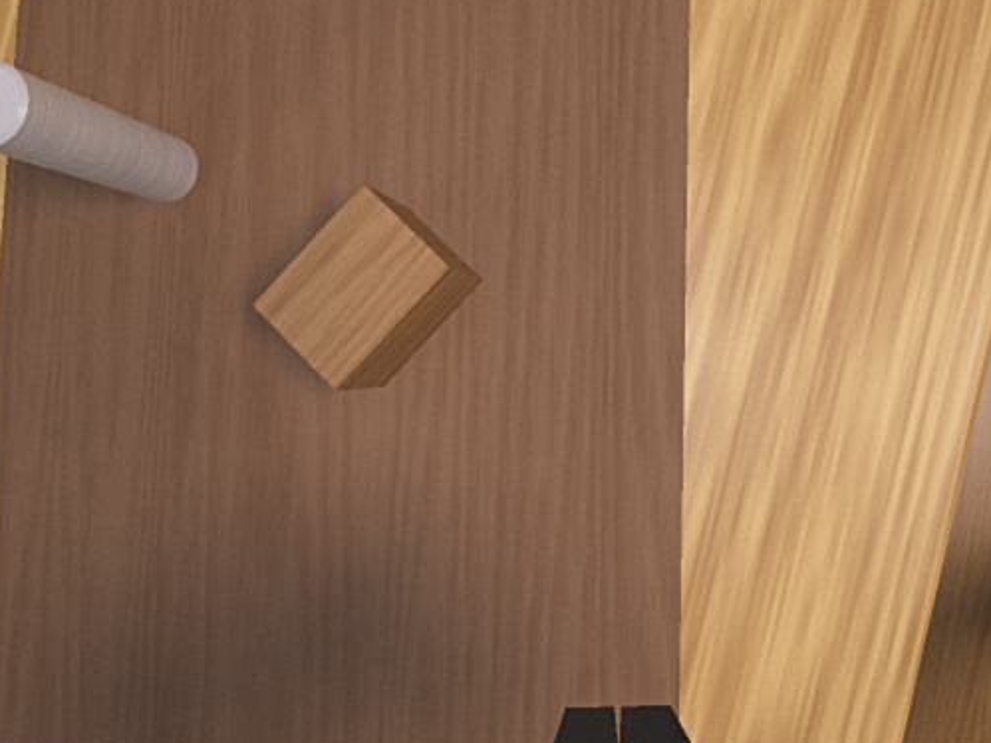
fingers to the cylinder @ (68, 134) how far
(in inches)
The gap is 8.6 inches.
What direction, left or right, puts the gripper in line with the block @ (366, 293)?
Left, judging by the image.
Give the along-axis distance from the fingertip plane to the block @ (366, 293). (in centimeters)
Close to 14.6 centimeters.
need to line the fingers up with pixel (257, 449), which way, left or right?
The answer is left.
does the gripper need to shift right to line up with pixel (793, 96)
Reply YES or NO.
YES
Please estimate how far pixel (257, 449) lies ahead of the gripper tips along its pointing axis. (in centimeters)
16.5 centimeters ahead.
